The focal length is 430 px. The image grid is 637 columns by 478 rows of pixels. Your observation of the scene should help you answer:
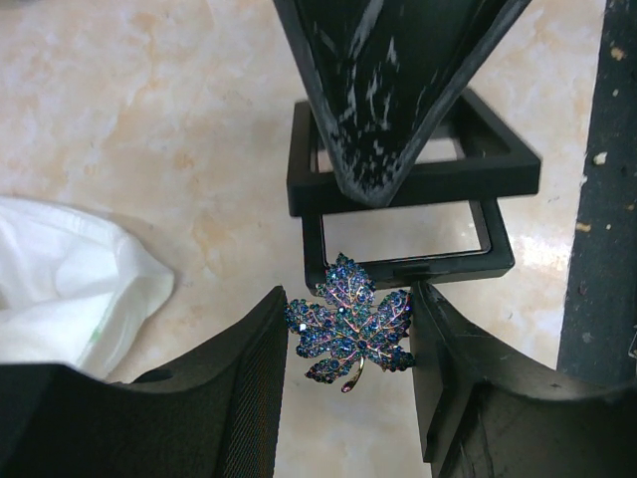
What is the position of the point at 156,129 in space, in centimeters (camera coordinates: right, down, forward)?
(-9.4, -6.4, 25.9)

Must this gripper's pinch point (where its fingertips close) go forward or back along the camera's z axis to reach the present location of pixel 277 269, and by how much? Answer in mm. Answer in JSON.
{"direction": "forward", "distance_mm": 68}

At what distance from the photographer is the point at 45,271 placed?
0.789 feet

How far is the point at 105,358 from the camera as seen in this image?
7.32 inches

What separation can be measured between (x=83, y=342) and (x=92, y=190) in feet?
0.319

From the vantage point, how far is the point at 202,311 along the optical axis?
218 millimetres

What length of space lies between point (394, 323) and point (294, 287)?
8.8 cm

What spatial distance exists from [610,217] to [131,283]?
229mm

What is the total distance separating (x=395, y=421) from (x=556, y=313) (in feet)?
0.281

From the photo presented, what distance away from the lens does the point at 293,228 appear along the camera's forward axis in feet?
0.727

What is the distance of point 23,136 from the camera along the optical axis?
0.279m

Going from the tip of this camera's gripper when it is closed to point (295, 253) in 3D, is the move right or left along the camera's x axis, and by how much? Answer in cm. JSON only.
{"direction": "left", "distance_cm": 2.4}

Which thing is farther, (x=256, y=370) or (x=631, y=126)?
(x=631, y=126)

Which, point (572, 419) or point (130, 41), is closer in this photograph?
point (572, 419)

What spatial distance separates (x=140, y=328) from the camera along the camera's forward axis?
22.2cm

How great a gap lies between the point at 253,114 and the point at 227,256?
8.4cm

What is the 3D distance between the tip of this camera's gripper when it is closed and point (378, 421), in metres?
0.071

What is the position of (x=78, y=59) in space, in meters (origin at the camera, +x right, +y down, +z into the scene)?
(-0.155, -0.117, 0.291)

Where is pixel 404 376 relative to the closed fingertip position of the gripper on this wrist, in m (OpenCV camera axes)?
(0.025, 0.042, 0.039)

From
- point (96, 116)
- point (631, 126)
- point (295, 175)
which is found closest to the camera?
point (295, 175)

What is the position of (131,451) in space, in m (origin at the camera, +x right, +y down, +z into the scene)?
(-0.021, 0.024, 0.050)

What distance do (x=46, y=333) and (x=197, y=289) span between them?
0.066 metres

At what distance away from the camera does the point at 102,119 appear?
0.889 feet

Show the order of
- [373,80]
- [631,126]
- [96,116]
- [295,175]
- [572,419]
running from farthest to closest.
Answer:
1. [96,116]
2. [631,126]
3. [295,175]
4. [373,80]
5. [572,419]

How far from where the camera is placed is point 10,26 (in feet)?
1.029

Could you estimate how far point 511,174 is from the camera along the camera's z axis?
11.0 centimetres

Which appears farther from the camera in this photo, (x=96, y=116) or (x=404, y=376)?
(x=96, y=116)
